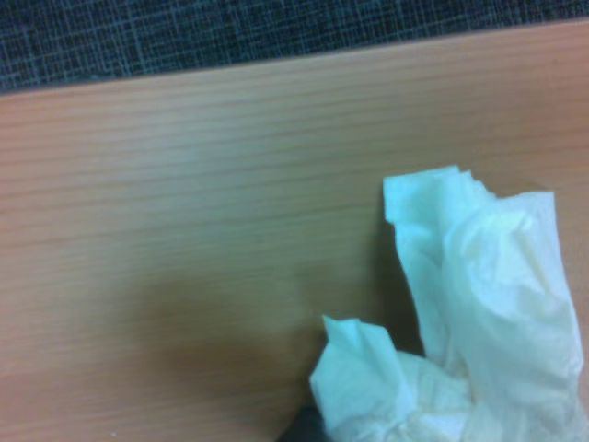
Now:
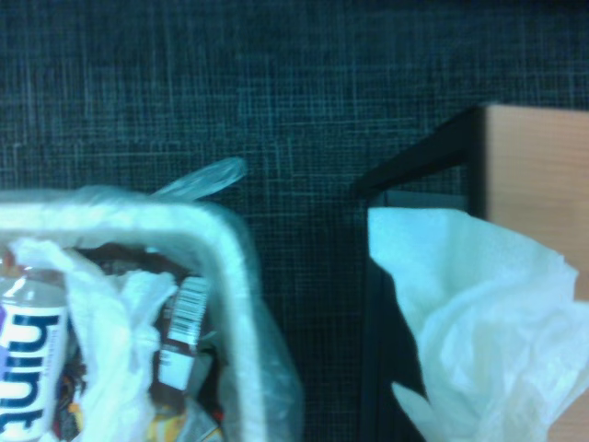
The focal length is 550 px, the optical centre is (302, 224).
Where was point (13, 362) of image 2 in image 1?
out of view
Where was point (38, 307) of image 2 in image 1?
out of view
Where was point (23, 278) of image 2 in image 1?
out of view
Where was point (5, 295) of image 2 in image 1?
out of view
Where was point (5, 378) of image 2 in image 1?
out of view
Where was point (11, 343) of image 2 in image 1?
out of view
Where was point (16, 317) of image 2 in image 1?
out of view
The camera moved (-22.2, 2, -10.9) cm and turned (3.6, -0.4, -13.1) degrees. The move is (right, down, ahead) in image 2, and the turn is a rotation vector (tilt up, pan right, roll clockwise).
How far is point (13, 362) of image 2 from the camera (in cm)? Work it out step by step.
Same point in image 1: out of view, so can't triangulate
Depth by eye ~ 30.9 cm
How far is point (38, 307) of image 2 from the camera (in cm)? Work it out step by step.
Same point in image 1: out of view, so can't triangulate
Depth by eye ~ 31.5 cm
